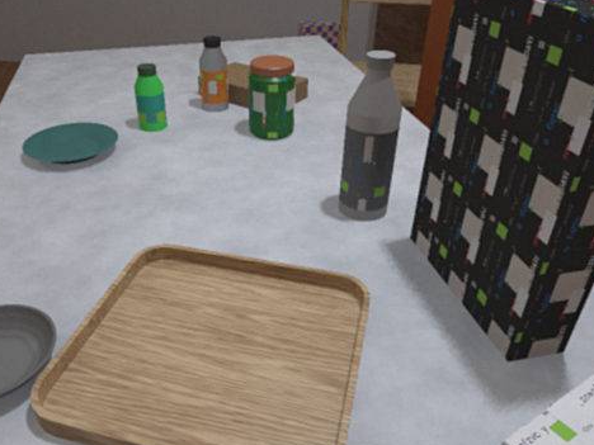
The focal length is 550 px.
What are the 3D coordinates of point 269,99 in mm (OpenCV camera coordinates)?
(-43, -188, 835)

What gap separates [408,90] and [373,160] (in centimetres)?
148.5

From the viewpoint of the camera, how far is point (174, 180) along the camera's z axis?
75.6 cm

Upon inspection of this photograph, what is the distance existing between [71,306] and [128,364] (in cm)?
10.9

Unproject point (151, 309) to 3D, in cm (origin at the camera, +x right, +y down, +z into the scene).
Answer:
(-14.5, 8.7, 52.8)

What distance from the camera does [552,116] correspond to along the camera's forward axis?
1.349ft

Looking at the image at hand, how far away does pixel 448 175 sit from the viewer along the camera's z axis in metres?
0.557

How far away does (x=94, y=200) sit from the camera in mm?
703

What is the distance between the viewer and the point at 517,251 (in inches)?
18.40

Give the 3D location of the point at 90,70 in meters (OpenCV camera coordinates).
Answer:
(-0.451, -0.333, 1.159)

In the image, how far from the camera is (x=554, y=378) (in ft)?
1.594

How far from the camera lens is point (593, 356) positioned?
0.510 m

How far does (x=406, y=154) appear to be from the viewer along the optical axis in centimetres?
84.8

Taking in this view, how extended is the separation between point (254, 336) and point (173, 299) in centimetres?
9.7

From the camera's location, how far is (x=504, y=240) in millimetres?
482
